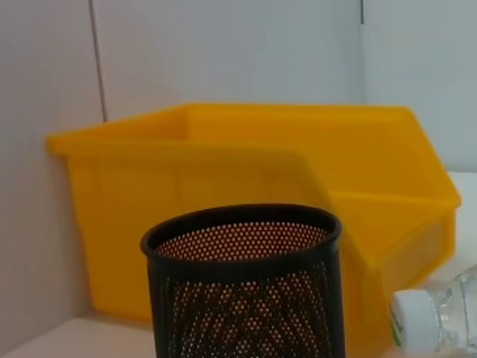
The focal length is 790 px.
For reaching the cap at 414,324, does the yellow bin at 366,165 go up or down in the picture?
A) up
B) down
B)
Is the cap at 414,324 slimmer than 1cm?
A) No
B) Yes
A)
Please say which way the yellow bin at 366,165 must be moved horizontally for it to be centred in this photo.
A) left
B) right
A)
